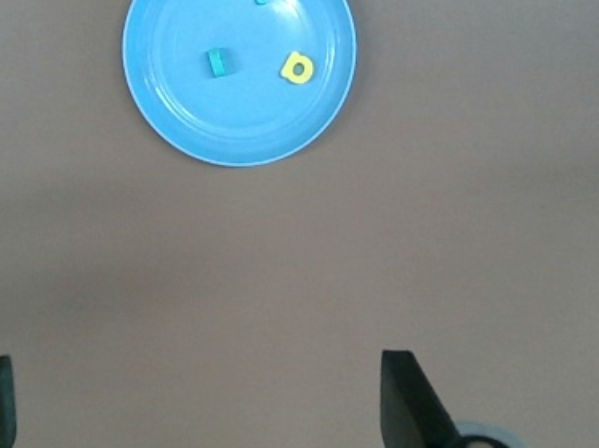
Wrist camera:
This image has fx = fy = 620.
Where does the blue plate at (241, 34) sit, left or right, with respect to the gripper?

Should be right.

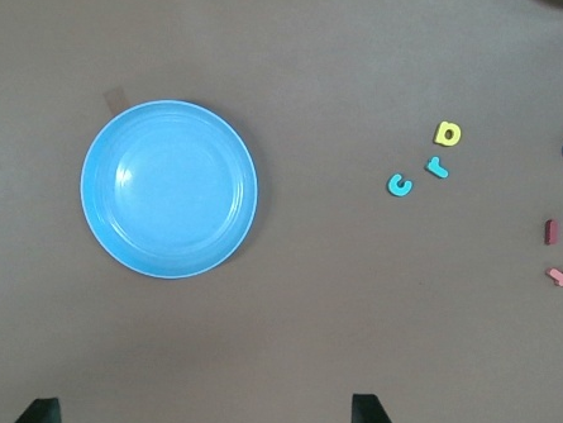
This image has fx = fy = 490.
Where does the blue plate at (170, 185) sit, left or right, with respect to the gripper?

Should be left.

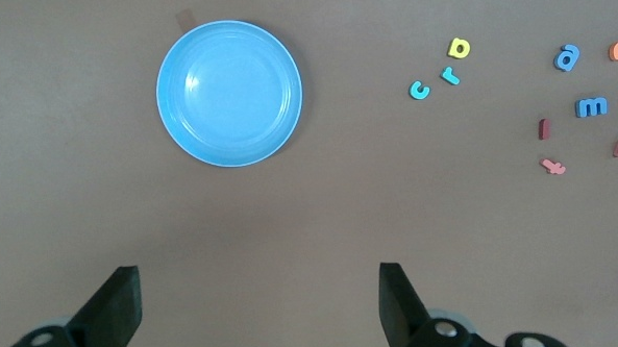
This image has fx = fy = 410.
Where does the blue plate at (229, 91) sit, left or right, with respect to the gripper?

Should be left.

